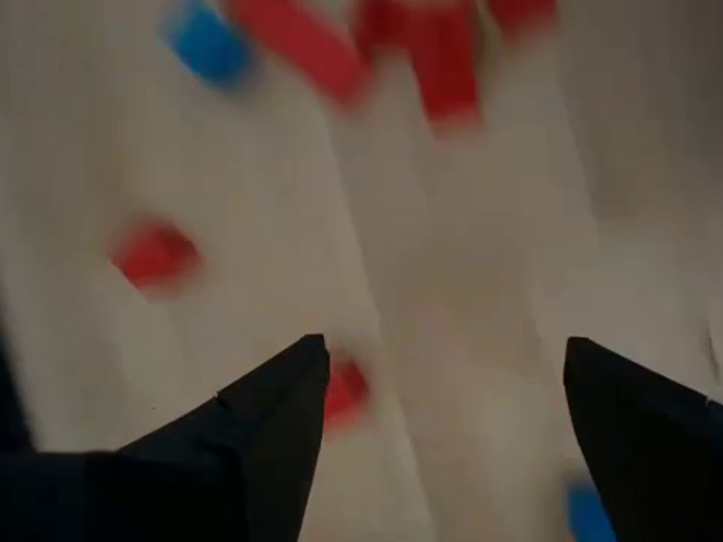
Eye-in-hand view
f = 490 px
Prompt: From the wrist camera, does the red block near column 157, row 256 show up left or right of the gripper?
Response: Left

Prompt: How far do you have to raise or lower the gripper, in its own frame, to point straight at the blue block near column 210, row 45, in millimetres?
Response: Up: 78mm

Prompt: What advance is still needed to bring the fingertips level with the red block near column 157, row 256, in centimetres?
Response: 16.0cm

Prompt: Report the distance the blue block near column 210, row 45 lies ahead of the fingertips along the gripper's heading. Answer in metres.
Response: 0.191m

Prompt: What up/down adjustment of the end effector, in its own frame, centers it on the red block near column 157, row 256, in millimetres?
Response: Down: 31mm

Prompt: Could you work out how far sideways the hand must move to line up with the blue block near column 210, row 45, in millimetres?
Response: Left: 112mm

